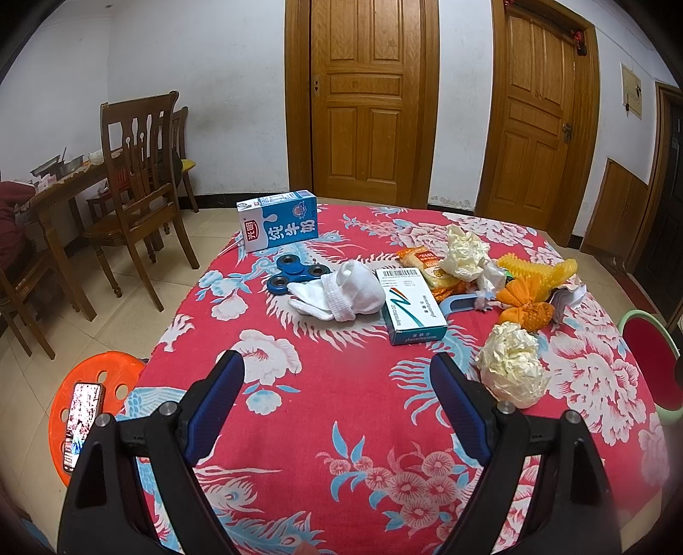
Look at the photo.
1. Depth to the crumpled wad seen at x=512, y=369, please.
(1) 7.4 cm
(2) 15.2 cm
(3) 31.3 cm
2
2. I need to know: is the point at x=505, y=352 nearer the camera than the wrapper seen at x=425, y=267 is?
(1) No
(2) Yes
2
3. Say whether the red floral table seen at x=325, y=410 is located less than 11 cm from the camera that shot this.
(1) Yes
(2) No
2
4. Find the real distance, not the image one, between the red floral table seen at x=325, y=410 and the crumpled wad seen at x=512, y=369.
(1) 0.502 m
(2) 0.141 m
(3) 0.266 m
2
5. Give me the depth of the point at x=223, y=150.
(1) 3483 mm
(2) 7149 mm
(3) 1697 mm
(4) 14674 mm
3
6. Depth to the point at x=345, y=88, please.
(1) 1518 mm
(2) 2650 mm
1
